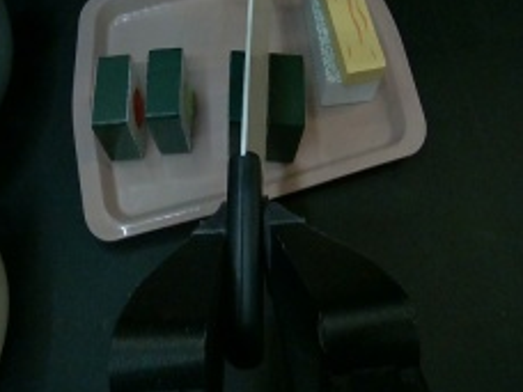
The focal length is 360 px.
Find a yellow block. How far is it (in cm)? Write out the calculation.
Position in the image: (361, 58)
Opposite edges: (329, 22), (368, 11)
Size in the image = sqrt((368 - 329)^2 + (22 - 11)^2) = 41 px
Actual size ≈ 3.2 cm
Depth = focal length * actual size / size in the image = 360 * 3.2 / 41 = 28.1 cm
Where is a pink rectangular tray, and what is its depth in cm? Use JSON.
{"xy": [203, 12], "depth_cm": 32.1}
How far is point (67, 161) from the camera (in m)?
0.278
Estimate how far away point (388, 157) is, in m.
0.263
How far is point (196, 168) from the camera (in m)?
0.274
